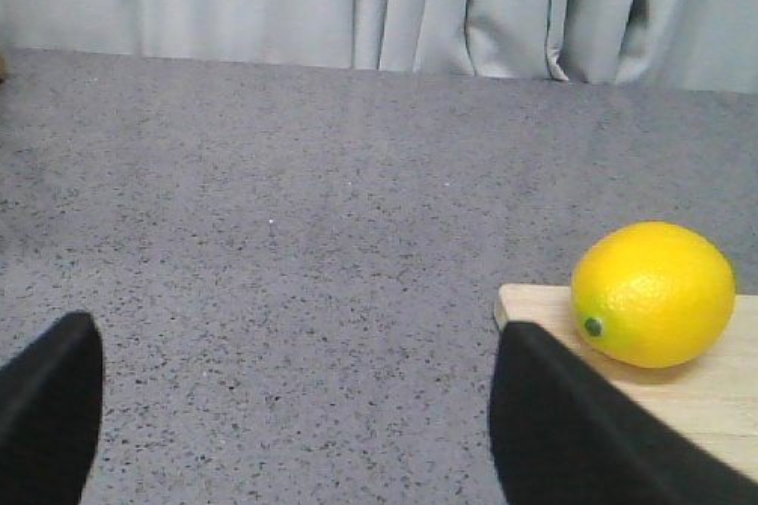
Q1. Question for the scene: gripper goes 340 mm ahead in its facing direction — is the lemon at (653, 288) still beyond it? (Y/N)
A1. N

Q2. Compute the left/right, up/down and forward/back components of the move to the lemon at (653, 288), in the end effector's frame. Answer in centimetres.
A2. right 16.0, down 10.2 and forward 19.5

